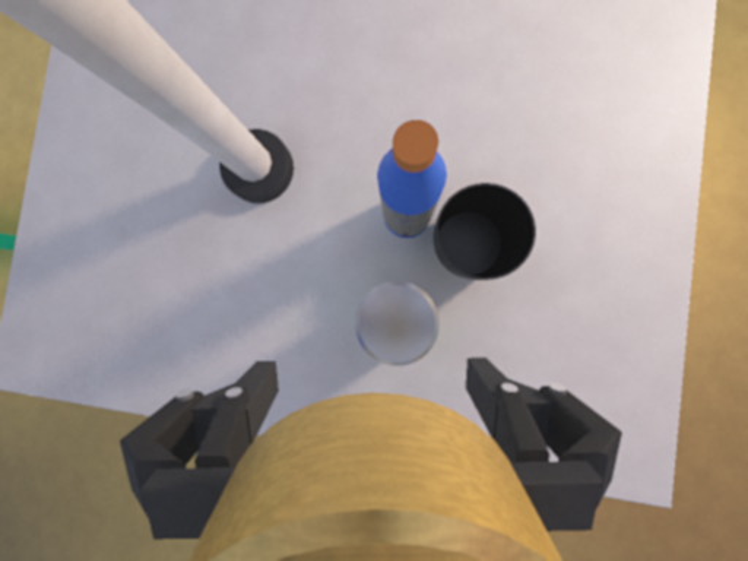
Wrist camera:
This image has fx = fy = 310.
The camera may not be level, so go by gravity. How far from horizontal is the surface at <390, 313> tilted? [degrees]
0°

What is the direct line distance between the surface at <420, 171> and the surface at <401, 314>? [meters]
0.118 m

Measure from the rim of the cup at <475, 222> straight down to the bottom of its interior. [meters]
0.072 m

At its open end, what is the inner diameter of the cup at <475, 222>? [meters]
0.091 m

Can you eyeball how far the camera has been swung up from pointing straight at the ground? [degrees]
5°

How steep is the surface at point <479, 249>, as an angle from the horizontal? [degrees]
0°

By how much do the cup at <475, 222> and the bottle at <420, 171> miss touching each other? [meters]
0.005 m

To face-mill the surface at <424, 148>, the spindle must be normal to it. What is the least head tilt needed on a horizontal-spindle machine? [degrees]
90°

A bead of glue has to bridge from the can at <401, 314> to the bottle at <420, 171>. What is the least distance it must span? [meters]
0.058 m

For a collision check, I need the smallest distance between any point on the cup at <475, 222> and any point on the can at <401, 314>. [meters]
0.037 m

